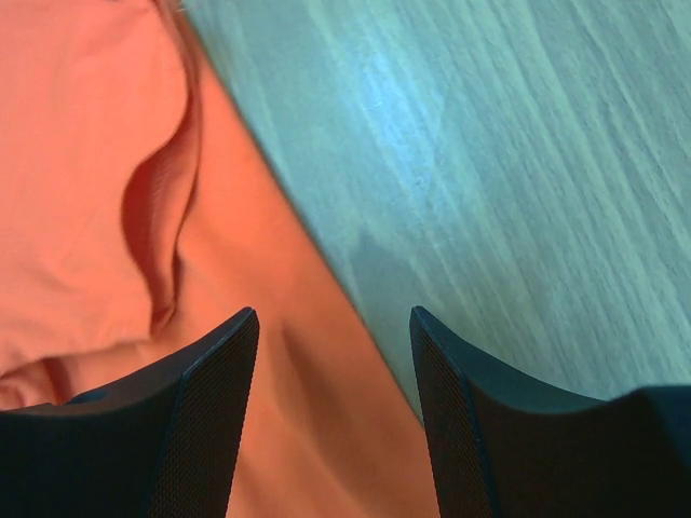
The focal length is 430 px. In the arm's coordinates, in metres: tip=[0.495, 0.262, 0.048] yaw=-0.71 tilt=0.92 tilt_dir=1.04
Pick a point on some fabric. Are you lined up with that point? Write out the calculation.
Fabric: pixel (149, 226)
Going straight down, the gripper lands at: (348, 311)
Error right in the picture ≈ -0.086 m
Error up in the picture ≈ 0.037 m
Picture right, in the arm's axes = (cos(yaw), sin(yaw)) = (cos(-0.71), sin(-0.71)) = (0.758, -0.652)
Picture up, in the arm's axes = (-sin(yaw), cos(yaw)) = (0.652, 0.758)
Move = error right · picture right + error up · picture up = -0.086 · (0.758, -0.652) + 0.037 · (0.652, 0.758) = (-0.041, 0.084) m
Goal = tip + move = (0.495, 0.262) + (-0.041, 0.084) = (0.454, 0.346) m
Distance to move = √((-0.041)² + 0.084²) = 0.093 m
Lined up (within 0.02 m)? 0.093 ≥ 0.02, so no
